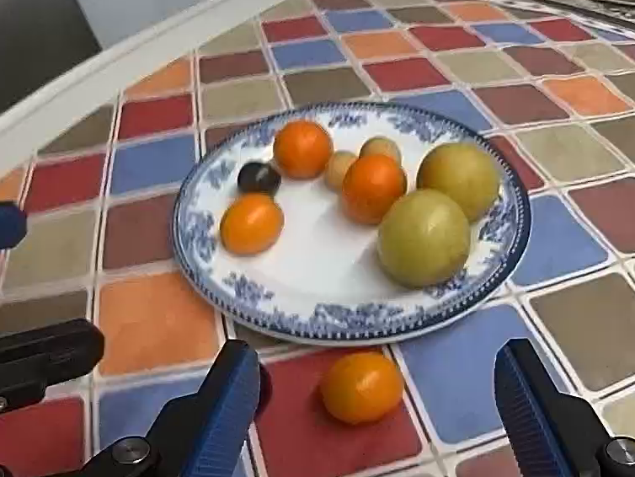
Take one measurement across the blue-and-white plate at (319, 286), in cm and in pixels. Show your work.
True span ≈ 21.3 cm
Opposite edges: (171, 228), (530, 217)
Apparent span = √((530 - 171)² + (228 - 217)²) = 359 px
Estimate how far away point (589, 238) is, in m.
0.307
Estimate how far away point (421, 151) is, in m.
0.365
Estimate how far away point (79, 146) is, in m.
0.385
